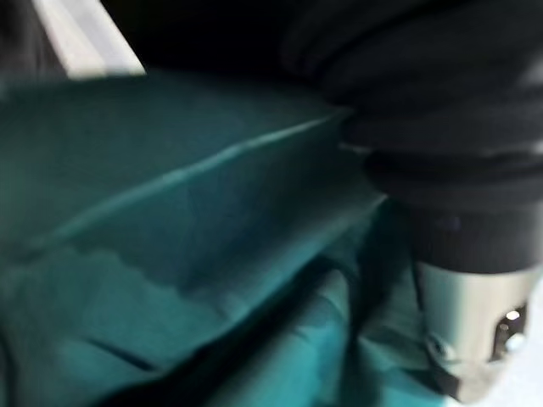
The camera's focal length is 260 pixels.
Between the spot at (x=140, y=20) and the spot at (x=448, y=265), the object deeper in the scene is the spot at (x=140, y=20).
The distance separating the spot at (x=468, y=247) and the spot at (x=468, y=195) is roughly 1.6 centimeters.
From the lens, the spot at (x=449, y=264) is about 7.5 centimeters away.
The distance between the lens and the spot at (x=468, y=247) is 7.0 centimeters.
The camera is separated from the spot at (x=468, y=195) by 6.2 centimeters.
Along the camera's viewing axis, the spot at (x=46, y=100) is 9.2 centimeters out.
The 3D distance between the spot at (x=78, y=269) and the spot at (x=449, y=264) comes to 10.9 centimeters.
